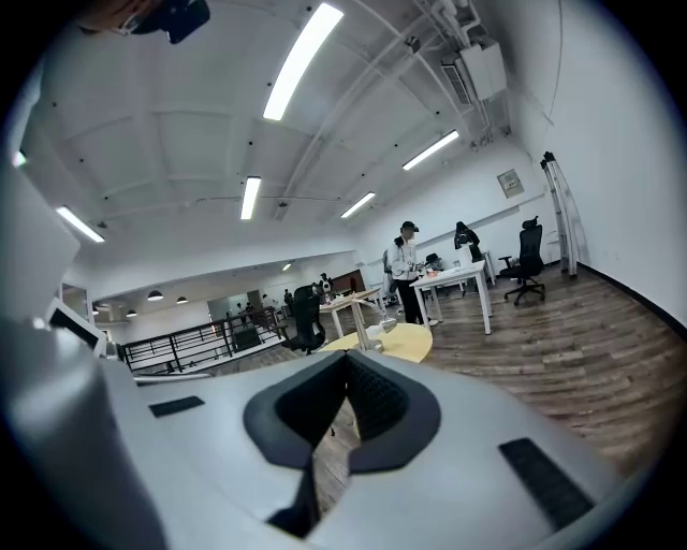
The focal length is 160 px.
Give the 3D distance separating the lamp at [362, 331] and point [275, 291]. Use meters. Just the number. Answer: 5.53
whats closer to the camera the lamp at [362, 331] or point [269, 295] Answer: lamp at [362, 331]
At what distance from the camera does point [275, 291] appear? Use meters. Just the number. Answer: 5.54
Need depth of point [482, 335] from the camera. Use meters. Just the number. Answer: 1.44
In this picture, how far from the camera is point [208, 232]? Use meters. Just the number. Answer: 3.40
